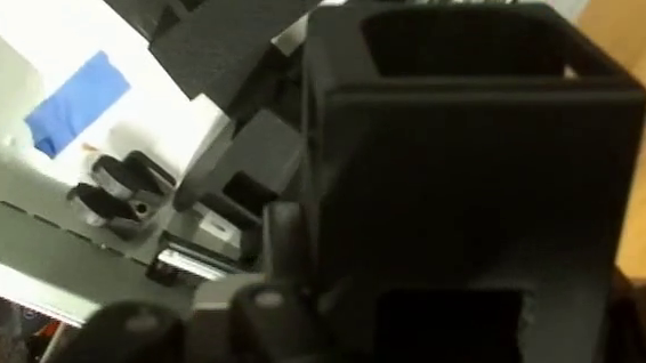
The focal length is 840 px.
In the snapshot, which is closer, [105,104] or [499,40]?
[499,40]

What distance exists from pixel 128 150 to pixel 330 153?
0.309 metres

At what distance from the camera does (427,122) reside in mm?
119

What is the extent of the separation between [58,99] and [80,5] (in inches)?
1.90

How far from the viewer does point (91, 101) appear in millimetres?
401

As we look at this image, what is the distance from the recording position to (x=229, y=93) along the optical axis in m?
0.404

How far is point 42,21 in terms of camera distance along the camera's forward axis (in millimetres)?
384

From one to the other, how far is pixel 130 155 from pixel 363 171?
0.304 meters

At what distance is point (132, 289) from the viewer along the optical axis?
410 millimetres

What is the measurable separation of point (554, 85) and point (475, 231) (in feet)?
0.080

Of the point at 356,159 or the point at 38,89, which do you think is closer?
the point at 356,159

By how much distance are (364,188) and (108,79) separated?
300 mm

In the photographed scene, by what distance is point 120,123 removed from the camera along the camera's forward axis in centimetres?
40.7

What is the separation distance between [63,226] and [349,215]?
13.01 inches

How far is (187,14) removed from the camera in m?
0.356

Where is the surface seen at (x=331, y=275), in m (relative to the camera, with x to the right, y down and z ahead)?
(0.001, 0.014, 0.131)

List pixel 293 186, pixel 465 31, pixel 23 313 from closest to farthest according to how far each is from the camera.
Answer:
1. pixel 465 31
2. pixel 293 186
3. pixel 23 313

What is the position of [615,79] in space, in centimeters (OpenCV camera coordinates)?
(4.2, -1.5, 12.4)

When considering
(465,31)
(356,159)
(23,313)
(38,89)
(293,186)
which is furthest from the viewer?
(23,313)

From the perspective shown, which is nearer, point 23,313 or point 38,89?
point 38,89

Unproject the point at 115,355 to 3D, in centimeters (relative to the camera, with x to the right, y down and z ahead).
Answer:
(-2.7, 2.3, 10.9)

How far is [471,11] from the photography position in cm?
15.0

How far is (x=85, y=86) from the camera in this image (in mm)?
398
